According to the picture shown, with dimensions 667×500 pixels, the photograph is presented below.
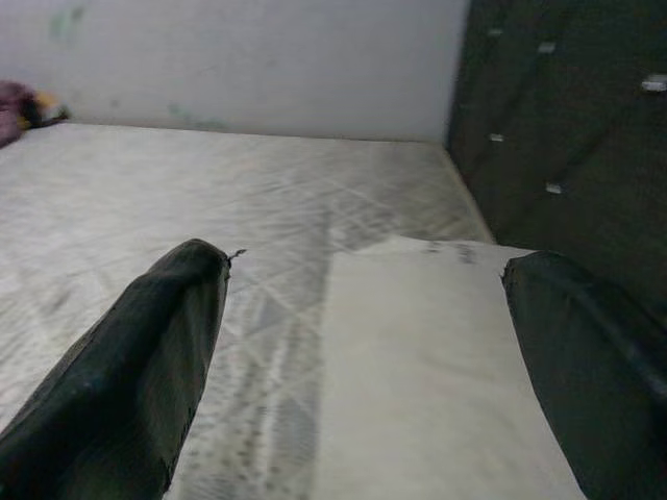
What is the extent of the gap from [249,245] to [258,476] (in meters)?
0.445

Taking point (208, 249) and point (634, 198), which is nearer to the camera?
point (208, 249)

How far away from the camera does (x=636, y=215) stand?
1.501ft

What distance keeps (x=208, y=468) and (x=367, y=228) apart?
0.546 metres

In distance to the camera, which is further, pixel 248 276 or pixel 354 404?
pixel 248 276

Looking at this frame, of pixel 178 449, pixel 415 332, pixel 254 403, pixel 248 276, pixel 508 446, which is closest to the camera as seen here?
pixel 178 449

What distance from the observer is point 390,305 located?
18.85 inches

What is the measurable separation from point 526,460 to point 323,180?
84.5cm

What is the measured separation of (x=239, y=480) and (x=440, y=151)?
1041 millimetres

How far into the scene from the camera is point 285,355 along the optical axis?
0.586 m

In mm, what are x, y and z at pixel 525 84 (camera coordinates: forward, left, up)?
(740, -335, 282)

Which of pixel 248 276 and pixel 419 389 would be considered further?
pixel 248 276

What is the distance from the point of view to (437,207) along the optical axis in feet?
3.148

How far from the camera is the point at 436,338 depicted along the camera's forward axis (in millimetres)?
412

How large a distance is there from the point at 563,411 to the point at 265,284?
65.2 cm

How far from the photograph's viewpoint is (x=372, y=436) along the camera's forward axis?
0.349 metres

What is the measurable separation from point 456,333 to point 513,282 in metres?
0.327

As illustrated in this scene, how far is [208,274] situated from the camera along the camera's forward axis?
86 millimetres

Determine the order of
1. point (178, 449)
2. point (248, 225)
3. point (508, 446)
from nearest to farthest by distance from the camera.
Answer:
point (178, 449), point (508, 446), point (248, 225)

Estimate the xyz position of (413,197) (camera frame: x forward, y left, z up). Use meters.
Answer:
(1.001, -0.186, 0.115)

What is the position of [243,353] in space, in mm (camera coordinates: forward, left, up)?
(586, 125, -148)

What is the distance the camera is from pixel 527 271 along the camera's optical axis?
0.094 metres

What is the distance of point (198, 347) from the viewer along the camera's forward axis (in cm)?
8.1
